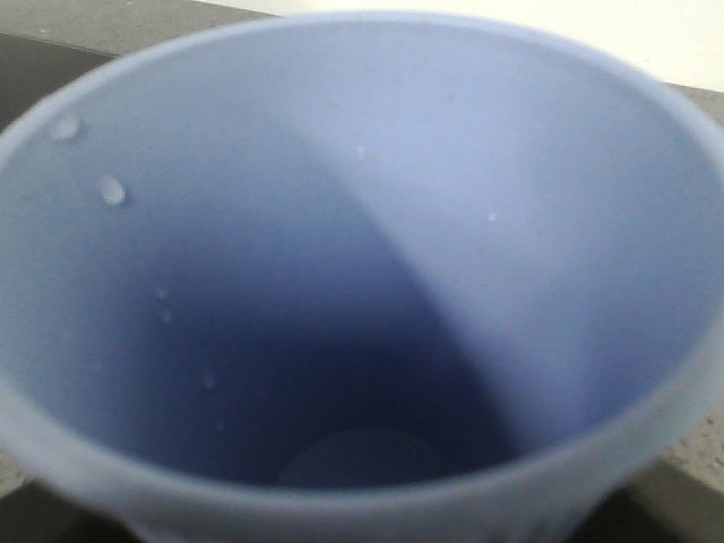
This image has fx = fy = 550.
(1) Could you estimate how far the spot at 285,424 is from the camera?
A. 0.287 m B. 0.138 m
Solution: B
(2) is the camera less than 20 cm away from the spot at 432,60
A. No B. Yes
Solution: B
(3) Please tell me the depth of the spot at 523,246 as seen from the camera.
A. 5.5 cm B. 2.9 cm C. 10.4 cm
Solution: C
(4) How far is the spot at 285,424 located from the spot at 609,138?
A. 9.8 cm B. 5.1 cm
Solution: A
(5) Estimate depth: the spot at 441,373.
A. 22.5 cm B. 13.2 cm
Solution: B
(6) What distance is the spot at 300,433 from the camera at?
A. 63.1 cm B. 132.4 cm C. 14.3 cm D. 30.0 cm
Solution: C
